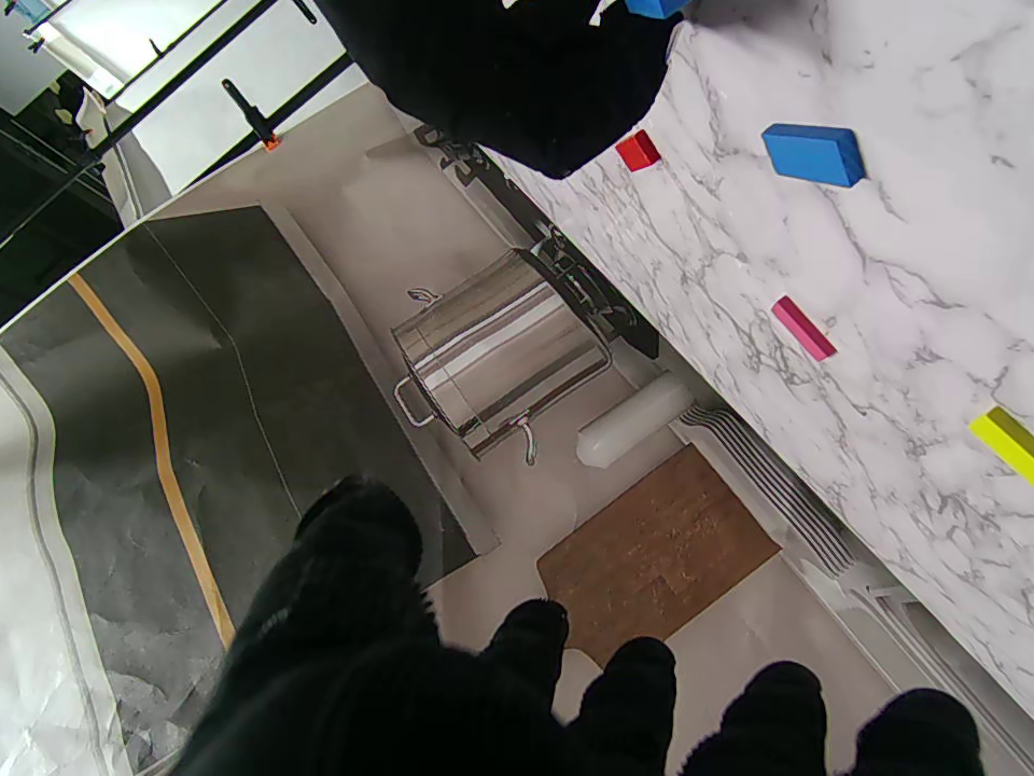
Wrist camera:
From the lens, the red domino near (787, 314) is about 342 mm away.
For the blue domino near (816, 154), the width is 20 mm.
